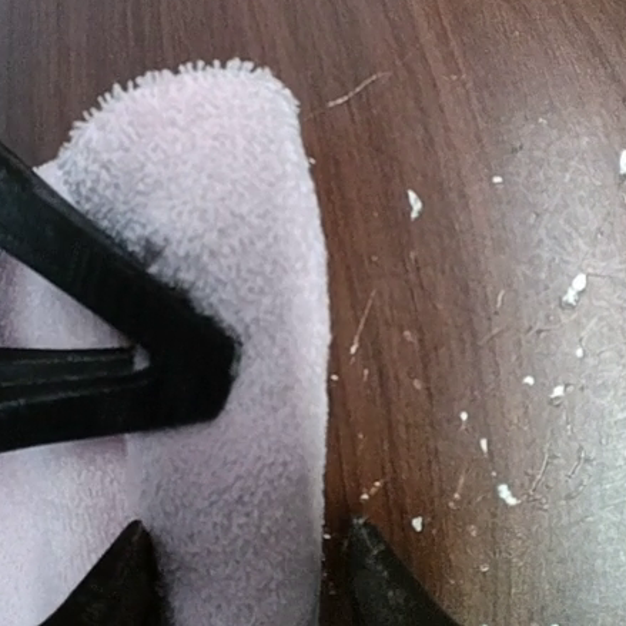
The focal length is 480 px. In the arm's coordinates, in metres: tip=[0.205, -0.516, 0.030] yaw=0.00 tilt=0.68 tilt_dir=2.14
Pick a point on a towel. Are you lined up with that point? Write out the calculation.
Towel: at (187, 166)
Where the gripper would land if lowered straight down: (258, 541)
Error right in the picture ~ -0.015 m
Error up in the picture ~ 0.084 m
Picture right, in the arm's axes = (cos(yaw), sin(yaw)) = (cos(0.00), sin(0.00)) = (1.000, 0.000)
Picture up, in the arm's axes = (-sin(yaw), cos(yaw)) = (0.000, 1.000)
Move = error right * picture right + error up * picture up = -0.015 * (1.000, 0.000) + 0.084 * (0.000, 1.000) = (-0.015, 0.084) m
New position = tip + move = (0.205, -0.516) + (-0.015, 0.084) = (0.190, -0.432) m
Distance to move = sqrt((-0.015)**2 + 0.084**2) = 0.085 m
Lined up (within 0.02 m)? 0.085 >= 0.02, so no
